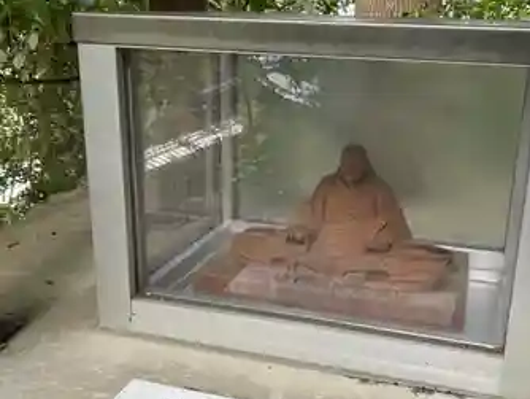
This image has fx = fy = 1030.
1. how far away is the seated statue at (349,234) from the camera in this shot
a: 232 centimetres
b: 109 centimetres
b
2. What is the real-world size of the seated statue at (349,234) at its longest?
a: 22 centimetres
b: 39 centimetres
a
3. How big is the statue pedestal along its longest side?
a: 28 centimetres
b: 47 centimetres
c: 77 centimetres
a
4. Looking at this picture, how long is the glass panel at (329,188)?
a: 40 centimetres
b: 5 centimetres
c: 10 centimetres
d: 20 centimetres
a
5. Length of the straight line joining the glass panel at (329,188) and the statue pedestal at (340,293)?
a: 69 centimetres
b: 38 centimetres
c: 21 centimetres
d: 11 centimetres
d
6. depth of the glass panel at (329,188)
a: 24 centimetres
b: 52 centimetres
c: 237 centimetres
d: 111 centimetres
d
